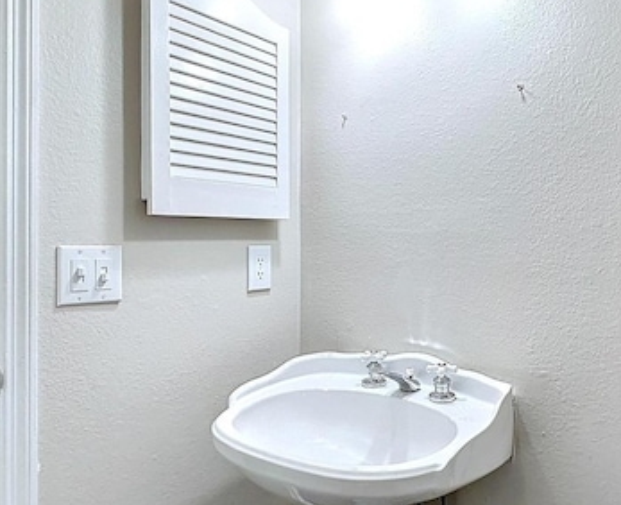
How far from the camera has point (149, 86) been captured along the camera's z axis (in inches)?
46.4

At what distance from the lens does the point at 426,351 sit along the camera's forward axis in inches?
50.9

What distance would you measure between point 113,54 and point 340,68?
579 mm

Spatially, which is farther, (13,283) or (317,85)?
(317,85)

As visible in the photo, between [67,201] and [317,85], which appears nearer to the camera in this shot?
[67,201]

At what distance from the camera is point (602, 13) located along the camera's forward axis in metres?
1.00

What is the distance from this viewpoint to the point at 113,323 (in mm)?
1194

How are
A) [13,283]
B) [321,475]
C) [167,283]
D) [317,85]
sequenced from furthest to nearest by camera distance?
[317,85] → [167,283] → [13,283] → [321,475]

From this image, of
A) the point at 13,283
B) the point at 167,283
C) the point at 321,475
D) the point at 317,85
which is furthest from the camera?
the point at 317,85

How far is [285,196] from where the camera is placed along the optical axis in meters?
1.46

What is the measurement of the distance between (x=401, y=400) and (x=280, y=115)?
807 millimetres

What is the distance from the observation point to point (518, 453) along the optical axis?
1.13 m

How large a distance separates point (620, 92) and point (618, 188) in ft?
0.63

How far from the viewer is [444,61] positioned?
124 cm

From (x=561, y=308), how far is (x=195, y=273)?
85cm

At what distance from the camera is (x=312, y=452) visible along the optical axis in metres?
1.26

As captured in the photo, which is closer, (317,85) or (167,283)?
(167,283)

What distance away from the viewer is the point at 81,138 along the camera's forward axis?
1.14 m

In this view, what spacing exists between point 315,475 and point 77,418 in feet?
1.79

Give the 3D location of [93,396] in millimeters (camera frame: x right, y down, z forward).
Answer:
(-442, 299, 1168)

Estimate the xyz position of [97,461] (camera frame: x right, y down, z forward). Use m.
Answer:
(-0.44, 0.44, 1.18)

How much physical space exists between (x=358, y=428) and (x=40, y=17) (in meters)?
1.09

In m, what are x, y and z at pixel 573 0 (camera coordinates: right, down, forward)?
(0.55, -0.52, 1.04)
